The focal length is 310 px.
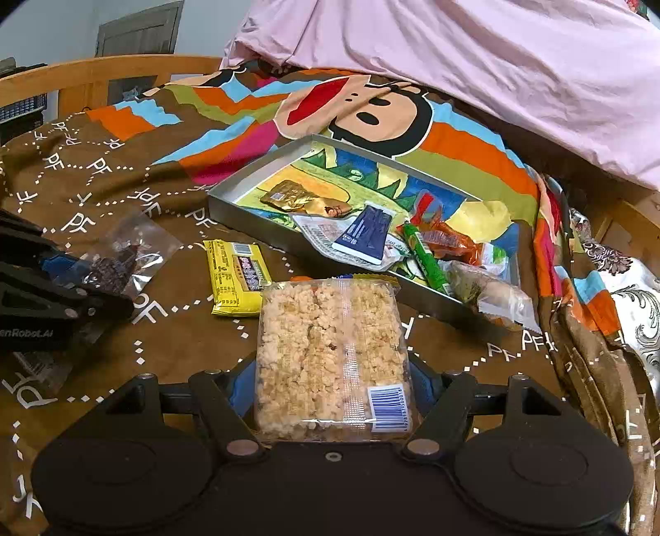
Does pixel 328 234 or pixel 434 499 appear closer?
pixel 434 499

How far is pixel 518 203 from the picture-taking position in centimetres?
46.6

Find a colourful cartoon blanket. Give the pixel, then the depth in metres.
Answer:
(103, 186), 0.265 metres

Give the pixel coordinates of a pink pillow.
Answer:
(474,70)

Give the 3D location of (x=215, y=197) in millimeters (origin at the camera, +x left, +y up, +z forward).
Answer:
(132, 96, 315)

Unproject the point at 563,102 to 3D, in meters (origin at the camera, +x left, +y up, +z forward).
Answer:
(-0.486, 0.386, 0.429)

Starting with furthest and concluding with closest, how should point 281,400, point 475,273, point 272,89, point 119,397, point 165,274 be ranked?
point 272,89
point 475,273
point 165,274
point 281,400
point 119,397

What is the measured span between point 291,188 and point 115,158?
0.814 feet

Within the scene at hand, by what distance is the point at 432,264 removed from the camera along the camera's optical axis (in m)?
0.316

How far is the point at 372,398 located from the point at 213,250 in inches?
7.99

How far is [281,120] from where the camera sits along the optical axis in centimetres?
45.9

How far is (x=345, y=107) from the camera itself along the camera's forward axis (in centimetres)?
51.2

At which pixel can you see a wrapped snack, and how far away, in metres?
(495, 293), 0.201 metres

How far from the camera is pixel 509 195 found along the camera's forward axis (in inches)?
18.55

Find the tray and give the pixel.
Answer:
[231, 202]

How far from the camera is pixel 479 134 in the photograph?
1.726ft

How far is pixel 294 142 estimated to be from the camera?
0.448m

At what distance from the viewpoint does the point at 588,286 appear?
1.065 ft

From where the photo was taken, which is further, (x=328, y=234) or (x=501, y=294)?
(x=328, y=234)

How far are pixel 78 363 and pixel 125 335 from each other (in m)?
0.040

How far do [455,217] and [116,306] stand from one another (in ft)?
1.434
